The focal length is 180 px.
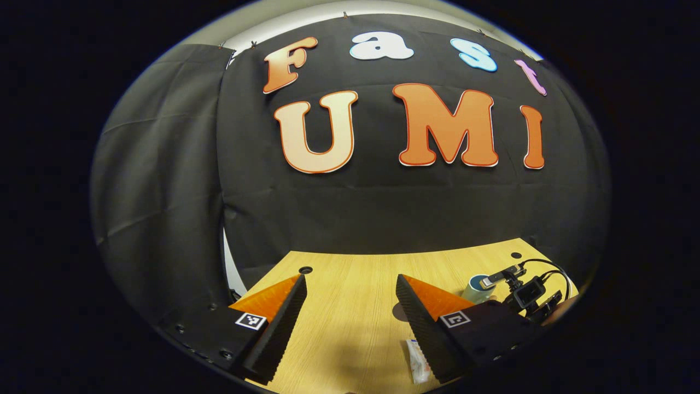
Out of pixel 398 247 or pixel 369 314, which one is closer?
pixel 369 314

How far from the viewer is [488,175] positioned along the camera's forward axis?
471 millimetres

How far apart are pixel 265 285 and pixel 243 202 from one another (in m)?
0.412

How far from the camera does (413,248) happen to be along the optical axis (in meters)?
0.613

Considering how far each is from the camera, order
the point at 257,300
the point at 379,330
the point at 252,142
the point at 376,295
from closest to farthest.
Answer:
the point at 257,300 < the point at 379,330 < the point at 376,295 < the point at 252,142

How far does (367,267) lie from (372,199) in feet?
0.902

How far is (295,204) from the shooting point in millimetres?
659

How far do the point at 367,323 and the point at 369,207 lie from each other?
41.5cm

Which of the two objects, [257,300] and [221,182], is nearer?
[257,300]

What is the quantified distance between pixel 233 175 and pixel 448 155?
842mm

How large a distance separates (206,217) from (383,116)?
830mm

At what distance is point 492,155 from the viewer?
1.448 feet

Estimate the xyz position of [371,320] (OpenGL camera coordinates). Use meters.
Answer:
(0.053, -0.332, -0.329)

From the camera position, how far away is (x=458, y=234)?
1.832 ft

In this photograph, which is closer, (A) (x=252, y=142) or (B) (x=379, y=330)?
(B) (x=379, y=330)

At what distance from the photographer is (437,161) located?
1.642 feet

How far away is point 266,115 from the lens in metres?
0.569

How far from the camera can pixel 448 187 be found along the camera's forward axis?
519mm

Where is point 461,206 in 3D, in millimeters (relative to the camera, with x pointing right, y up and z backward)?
(395, -23, -526)

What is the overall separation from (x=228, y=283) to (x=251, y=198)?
1.751ft

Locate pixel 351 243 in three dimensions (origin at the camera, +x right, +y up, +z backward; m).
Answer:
(0.008, -0.186, -0.657)

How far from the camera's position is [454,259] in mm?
535

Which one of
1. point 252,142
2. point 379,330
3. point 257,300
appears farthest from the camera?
point 252,142
